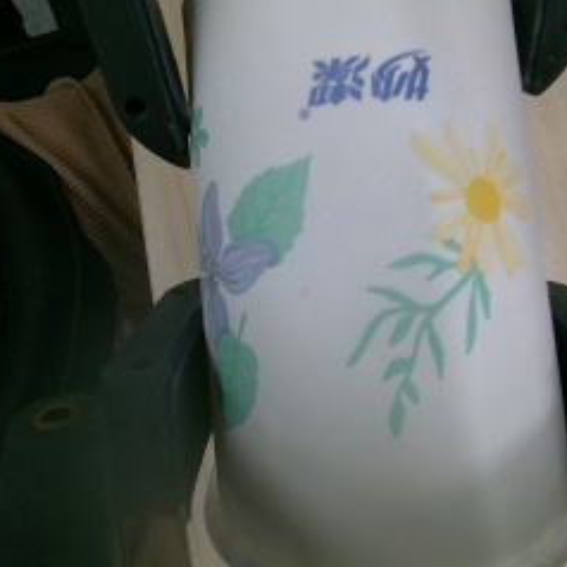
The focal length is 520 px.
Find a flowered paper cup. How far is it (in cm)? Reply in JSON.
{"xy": [391, 444], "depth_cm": 5.4}
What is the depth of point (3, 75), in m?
0.362
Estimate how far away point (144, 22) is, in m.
0.069
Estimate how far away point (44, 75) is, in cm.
35.7
